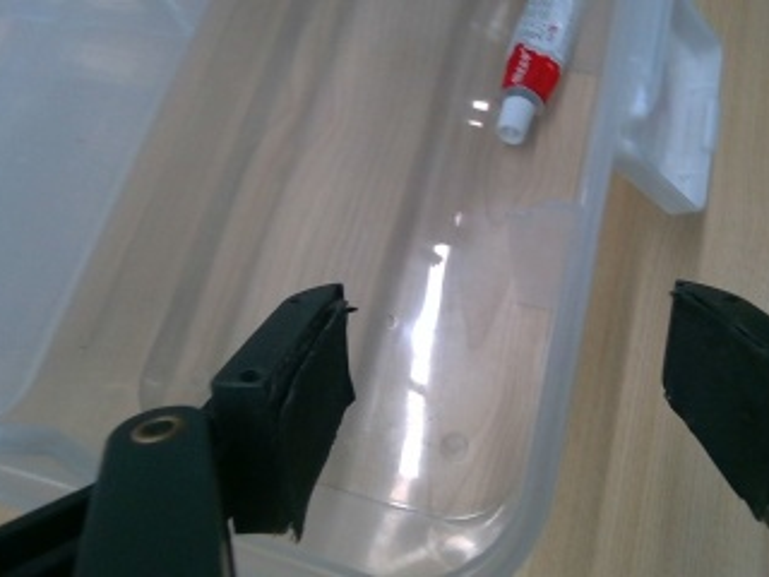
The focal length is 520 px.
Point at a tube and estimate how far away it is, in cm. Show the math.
Location: (549, 25)
Opposite edges: (508, 60), (558, 76)
Size in the image = √((558 - 508)² + (76 - 60)²) = 52 px
Real size ≈ 2.5 cm
Distance from the camera = focal length × real size / size in the image = 520 × 2.5 / 52 = 25.0 cm
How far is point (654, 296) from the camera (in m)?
0.22
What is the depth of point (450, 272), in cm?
23.6
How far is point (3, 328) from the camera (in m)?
0.26
